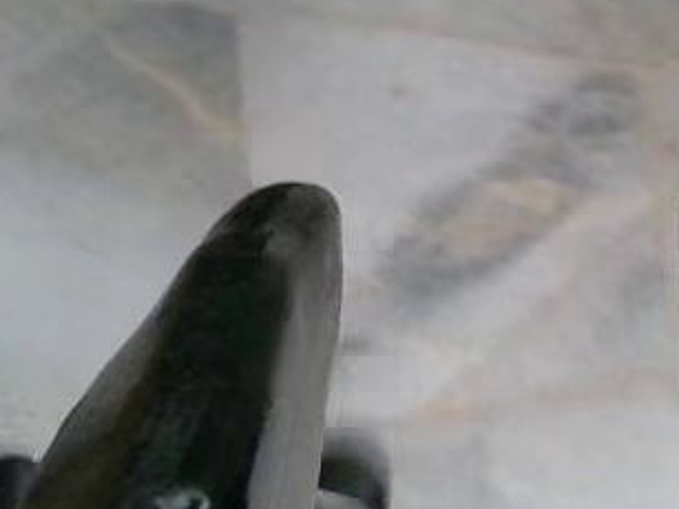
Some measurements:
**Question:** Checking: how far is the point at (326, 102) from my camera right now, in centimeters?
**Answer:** 73.3 cm.

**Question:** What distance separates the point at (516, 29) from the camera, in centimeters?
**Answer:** 73.2 cm.

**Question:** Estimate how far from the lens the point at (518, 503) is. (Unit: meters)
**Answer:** 0.663 m.

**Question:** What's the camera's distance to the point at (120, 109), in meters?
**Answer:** 0.748 m.

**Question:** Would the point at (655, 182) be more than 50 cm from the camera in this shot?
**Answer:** Yep.

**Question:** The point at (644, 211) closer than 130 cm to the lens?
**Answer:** Yep.

